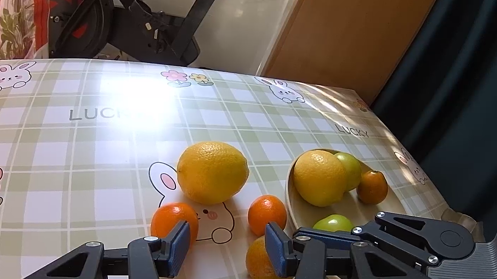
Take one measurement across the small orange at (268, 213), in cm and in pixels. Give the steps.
Real span ≈ 3.4 cm
Endpoints: (247, 220), (285, 208)
Span in the image = √((285 - 247)² + (220 - 208)²) = 40 px
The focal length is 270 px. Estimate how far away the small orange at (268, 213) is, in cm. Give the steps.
Distance from the camera = focal length · real span / span in the image = 270 · 3.4 / 40 = 22.9 cm
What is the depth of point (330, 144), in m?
0.38
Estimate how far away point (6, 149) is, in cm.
19.4
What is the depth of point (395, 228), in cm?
15.5
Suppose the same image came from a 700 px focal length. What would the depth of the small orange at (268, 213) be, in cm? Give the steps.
Distance from the camera = focal length · real span / span in the image = 700 · 3.4 / 40 = 59.5 cm
